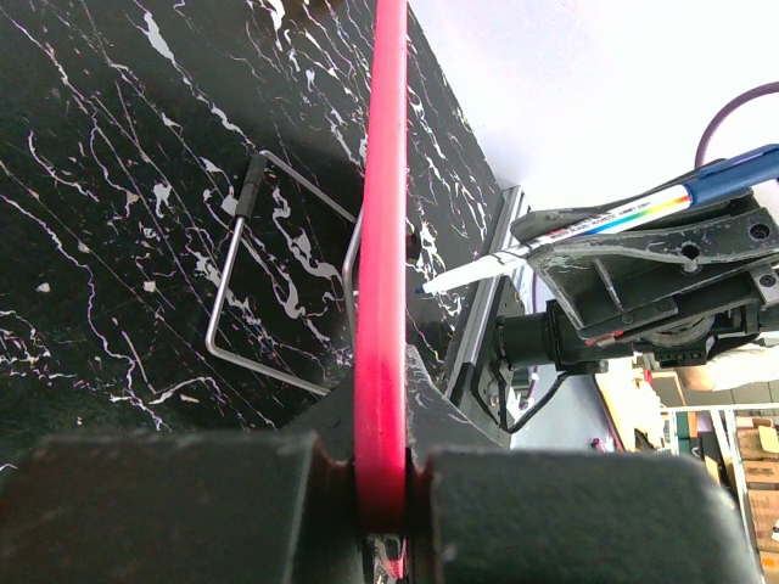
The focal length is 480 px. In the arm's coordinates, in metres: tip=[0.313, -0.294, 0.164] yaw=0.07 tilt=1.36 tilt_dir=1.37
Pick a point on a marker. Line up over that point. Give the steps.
Marker: pixel (732, 175)
Going straight down, the gripper lands at: (144, 398)
Gap right in the image ≈ 0.106 m
Gap up in the image ≈ 0.085 m
Image right, in the arm's axes = (cos(yaw), sin(yaw)) = (cos(0.07), sin(0.07)) = (0.998, 0.070)
Image up, in the arm's axes = (-sin(yaw), cos(yaw)) = (-0.070, 0.998)
Move = gap right * image right + gap up * image up = 0.106 * (0.998, 0.070) + 0.085 * (-0.070, 0.998) = (0.100, 0.092) m
Target = tip + move = (0.313, -0.294) + (0.100, 0.092) = (0.413, -0.202) m
Length of the move = sqrt(0.100^2 + 0.092^2) = 0.136 m
Already lined up (within 0.02 m)? 0.136 >= 0.02, so no
